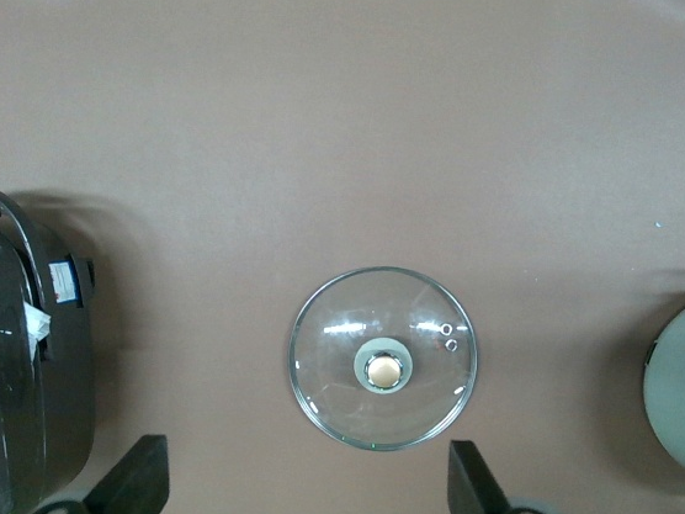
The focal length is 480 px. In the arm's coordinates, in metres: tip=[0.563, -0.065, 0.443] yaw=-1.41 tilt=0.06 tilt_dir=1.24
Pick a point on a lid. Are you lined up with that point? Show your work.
Lid: at (382, 350)
Spot straight below the gripper: (349, 311)
Gap right in the picture ≈ 0.040 m
Gap up in the picture ≈ -0.042 m
Picture right, in the arm's axes = (cos(yaw), sin(yaw)) = (cos(-1.41), sin(-1.41)) = (0.160, -0.987)
Picture up, in the arm's axes = (-sin(yaw), cos(yaw)) = (0.987, 0.160)
Move = gap right × picture right + gap up × picture up = 0.040 × (0.160, -0.987) + (-0.042) × (0.987, 0.160) = (-0.035, -0.046) m
Target = tip + move = (0.563, -0.065) + (-0.035, -0.046) = (0.528, -0.111) m
Distance to move = √((-0.035)² + (-0.046)²) = 0.058 m
Lined up (within 0.02 m)? 0.058 ≥ 0.02, so no
